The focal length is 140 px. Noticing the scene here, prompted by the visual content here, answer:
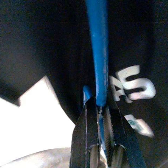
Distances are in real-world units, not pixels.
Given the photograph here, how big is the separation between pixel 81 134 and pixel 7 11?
112mm

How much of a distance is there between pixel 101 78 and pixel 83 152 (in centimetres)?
3.7

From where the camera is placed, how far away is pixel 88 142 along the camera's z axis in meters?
0.067

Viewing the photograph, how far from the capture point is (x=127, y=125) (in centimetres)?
7.0

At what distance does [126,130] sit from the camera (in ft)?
0.224

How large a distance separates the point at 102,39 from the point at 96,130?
0.144 ft

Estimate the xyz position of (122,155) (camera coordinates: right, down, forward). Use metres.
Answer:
(0.018, 0.034, 0.066)

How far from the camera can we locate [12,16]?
11.6 cm

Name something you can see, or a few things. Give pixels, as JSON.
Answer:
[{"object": "blue hanger", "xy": [96, 52]}]

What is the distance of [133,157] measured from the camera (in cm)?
6.1

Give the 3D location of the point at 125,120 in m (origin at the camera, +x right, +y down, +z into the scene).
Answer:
(0.022, 0.019, 0.074)

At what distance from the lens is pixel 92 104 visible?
0.279 ft

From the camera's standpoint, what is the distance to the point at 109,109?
8.2cm

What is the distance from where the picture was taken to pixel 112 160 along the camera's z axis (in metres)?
0.068
